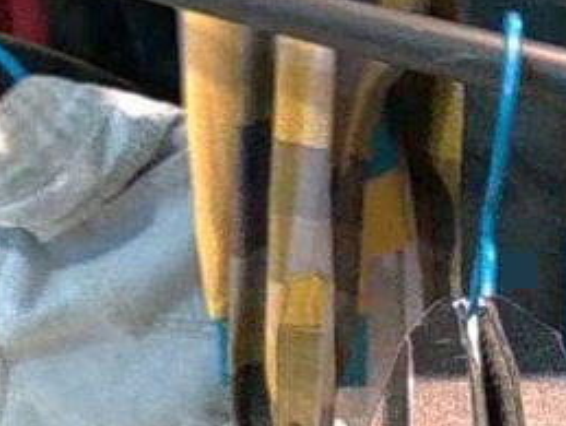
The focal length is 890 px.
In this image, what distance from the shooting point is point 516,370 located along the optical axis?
85mm

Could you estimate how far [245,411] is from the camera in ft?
1.69

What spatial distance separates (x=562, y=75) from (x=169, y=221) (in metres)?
0.30

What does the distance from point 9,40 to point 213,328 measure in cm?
21.1

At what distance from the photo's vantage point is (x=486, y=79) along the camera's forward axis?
286 millimetres

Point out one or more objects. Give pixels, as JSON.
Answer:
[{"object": "blue hanger", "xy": [499, 151]}]

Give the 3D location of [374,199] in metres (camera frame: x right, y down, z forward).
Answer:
(0.049, -0.007, 0.474)

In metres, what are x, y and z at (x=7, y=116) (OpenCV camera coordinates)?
(-0.138, -0.049, 0.467)

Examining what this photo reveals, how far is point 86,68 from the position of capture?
0.57m

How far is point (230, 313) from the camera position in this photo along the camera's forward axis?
19.08 inches

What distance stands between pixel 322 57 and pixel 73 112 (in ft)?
0.56

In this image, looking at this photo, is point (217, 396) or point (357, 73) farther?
point (217, 396)

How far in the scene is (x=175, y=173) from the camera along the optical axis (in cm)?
52.2

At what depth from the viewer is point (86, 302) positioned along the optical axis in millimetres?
527

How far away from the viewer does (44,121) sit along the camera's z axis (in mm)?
483

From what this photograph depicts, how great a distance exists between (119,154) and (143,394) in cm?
15.5
